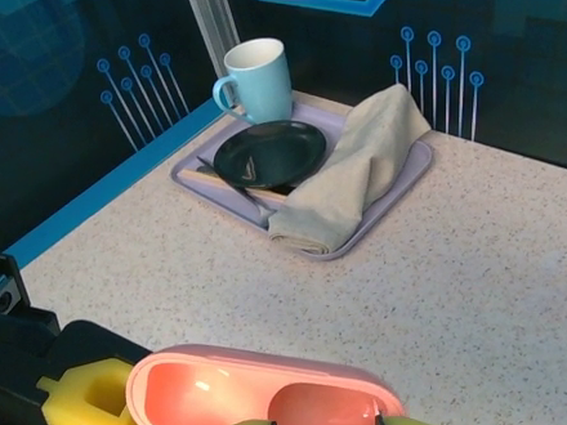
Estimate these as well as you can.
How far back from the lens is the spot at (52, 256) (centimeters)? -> 66.4 centimeters
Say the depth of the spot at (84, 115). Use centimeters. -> 74.2 centimeters
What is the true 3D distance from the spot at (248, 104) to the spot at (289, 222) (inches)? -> 9.6 inches
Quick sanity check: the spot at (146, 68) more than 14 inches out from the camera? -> yep
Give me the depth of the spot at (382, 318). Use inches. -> 18.8 inches
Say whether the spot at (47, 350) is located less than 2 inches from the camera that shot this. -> nope
